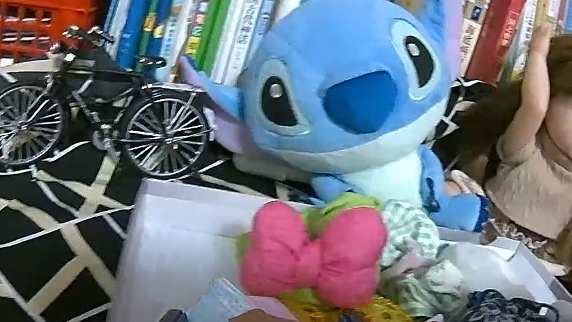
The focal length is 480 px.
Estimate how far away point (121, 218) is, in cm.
29.6
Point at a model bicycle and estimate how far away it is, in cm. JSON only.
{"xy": [91, 111], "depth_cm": 33.3}
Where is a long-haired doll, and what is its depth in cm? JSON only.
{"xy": [567, 162], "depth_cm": 35.1}
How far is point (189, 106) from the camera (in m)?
0.350
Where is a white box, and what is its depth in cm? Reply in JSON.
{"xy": [167, 244], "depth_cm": 27.7}
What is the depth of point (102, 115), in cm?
33.7
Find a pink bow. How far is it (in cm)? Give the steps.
Position in the image: (310, 254)
Edges: (249, 241), (378, 260)
Size in the image = √((378 - 249)² + (260 - 241)²) = 130 px
Real size ≈ 6.0 cm
Depth = focal length · real size / size in the image = 480 · 6.0 / 130 = 22.2 cm
